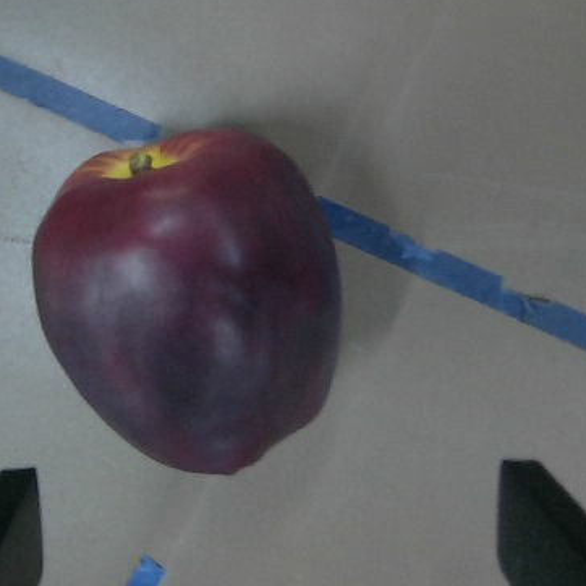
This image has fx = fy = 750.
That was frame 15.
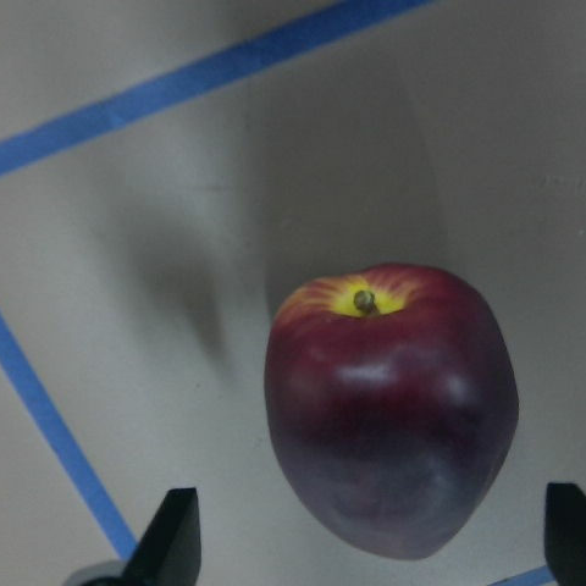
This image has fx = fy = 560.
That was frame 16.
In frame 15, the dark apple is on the left.
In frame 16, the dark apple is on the right.
